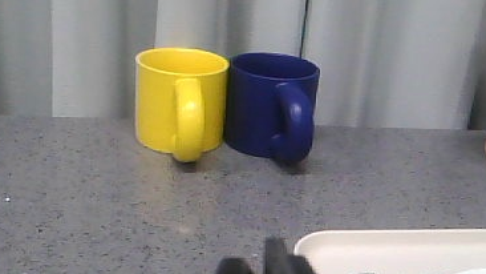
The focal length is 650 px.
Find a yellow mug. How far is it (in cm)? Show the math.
Position in the image: (181, 81)
Edge pixels: (136, 105), (225, 105)
Span in pixels = 225 - 136 = 89 px
Physical span ~ 8.4 cm
Depth = focal length * physical span / span in pixels = 650 * 8.4 / 89 = 61.3 cm
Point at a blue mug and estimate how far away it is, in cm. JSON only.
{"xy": [272, 88], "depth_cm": 59.0}
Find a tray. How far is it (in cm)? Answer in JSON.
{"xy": [375, 273], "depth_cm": 45.7}
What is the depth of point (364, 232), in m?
0.485
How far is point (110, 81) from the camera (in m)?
0.671
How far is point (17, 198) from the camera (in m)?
0.510
